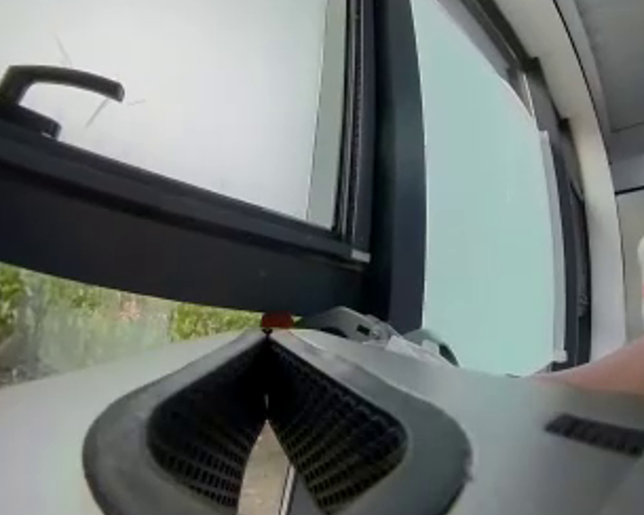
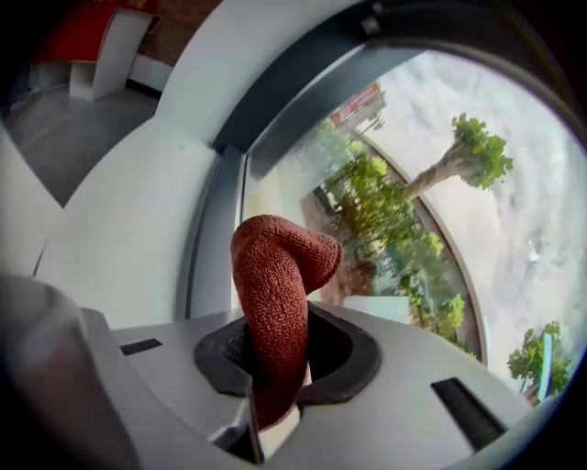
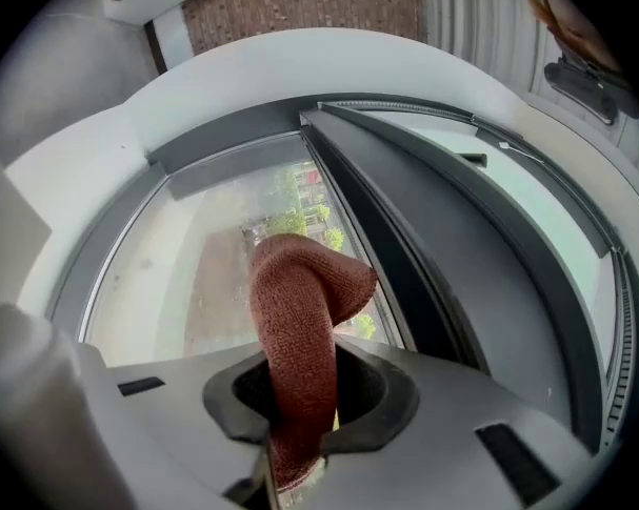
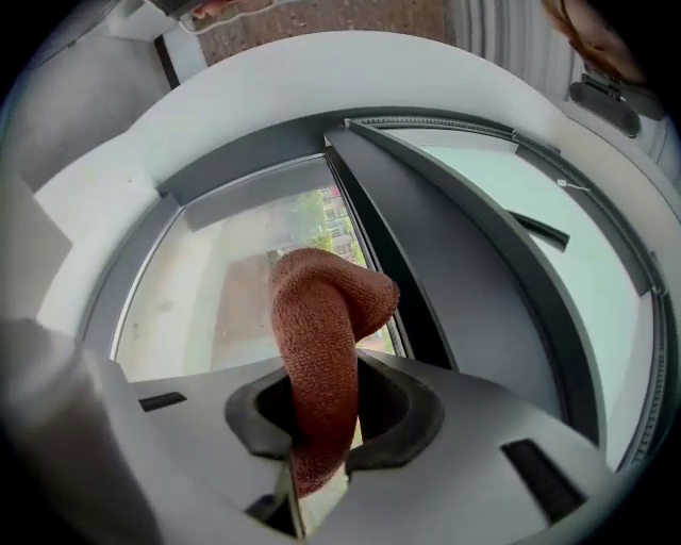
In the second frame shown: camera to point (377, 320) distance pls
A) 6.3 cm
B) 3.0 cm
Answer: A
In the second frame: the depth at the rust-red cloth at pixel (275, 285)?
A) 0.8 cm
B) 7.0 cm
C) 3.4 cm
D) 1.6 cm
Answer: B
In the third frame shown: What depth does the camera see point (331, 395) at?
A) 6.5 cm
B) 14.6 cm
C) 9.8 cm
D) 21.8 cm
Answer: A
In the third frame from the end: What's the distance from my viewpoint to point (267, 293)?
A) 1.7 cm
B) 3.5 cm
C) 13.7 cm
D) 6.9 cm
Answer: D
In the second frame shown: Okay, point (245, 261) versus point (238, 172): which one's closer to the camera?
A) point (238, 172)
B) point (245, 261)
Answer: B
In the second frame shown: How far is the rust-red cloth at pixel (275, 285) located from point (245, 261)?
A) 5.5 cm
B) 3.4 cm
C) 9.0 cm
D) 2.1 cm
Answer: D
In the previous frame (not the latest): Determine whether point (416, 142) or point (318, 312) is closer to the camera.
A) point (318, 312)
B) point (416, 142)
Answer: A
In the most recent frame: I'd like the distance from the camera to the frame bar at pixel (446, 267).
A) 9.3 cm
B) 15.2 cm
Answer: A
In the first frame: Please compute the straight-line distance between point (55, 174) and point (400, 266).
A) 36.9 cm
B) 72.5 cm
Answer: A
